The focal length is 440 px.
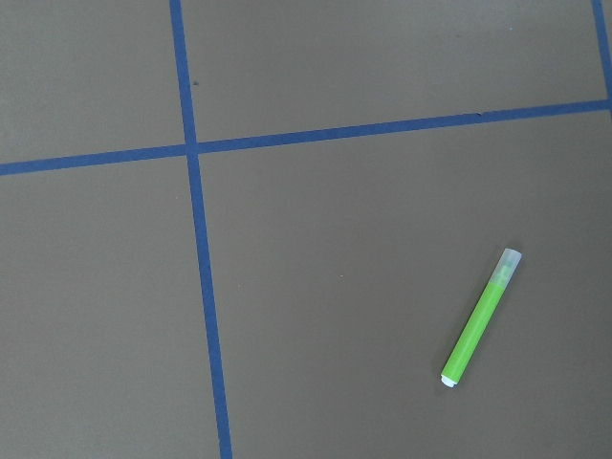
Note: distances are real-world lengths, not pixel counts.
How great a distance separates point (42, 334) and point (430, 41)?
1.439 ft

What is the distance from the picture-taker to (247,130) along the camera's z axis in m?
0.40

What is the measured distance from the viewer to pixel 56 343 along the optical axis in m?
0.38

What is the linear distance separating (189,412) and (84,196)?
0.21m

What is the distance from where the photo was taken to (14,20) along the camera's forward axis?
1.303ft

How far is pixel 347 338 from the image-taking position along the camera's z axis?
0.40m

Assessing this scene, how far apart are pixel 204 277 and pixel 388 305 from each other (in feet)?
0.55

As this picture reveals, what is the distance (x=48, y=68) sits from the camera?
1.300 ft

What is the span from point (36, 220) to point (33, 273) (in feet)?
0.15

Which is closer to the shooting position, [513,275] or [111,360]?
[111,360]

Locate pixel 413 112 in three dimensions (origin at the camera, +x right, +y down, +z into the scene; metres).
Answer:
(0.100, -0.111, 0.414)

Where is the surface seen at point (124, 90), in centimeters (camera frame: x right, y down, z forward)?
(-16.3, -12.7, 39.9)

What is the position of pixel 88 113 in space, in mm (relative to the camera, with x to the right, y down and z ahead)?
(-194, -106, 396)

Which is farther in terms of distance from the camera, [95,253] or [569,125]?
[569,125]

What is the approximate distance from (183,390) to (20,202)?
21.8 cm

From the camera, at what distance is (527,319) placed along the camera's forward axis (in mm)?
408

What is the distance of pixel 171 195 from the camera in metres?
0.40

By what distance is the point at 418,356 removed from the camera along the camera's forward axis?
400 millimetres

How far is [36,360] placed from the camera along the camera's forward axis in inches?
14.98

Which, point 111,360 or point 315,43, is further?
point 315,43

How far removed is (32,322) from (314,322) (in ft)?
0.80
